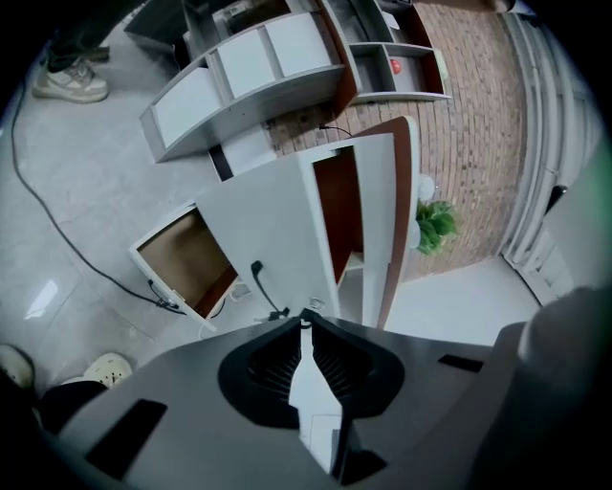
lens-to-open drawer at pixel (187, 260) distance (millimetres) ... 399
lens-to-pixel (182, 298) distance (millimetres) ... 258
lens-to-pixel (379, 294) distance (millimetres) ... 487
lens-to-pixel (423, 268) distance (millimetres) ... 1129
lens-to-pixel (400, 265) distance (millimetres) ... 312
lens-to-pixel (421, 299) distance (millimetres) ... 1049
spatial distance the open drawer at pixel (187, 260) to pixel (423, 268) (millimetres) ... 1671
